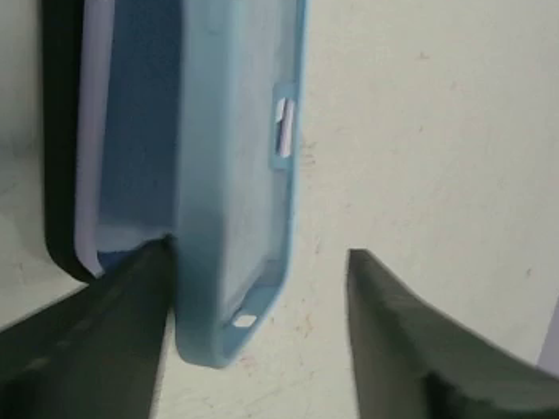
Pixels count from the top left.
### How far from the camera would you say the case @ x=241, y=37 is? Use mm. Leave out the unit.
122

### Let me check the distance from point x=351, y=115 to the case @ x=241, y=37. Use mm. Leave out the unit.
175

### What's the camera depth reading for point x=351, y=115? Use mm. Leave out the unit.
292

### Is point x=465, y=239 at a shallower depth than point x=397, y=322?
No

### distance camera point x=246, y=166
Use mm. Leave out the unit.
141

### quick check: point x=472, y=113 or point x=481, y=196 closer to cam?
point x=472, y=113

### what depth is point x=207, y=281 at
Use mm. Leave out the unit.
135

